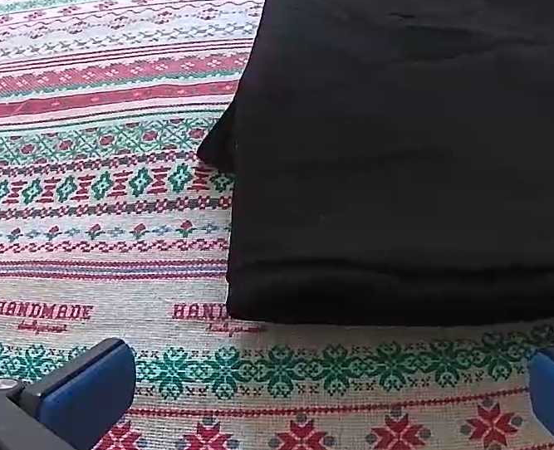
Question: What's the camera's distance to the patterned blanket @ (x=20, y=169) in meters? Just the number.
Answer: 0.274

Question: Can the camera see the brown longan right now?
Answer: Nope

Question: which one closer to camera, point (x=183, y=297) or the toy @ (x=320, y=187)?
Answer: Not in frame

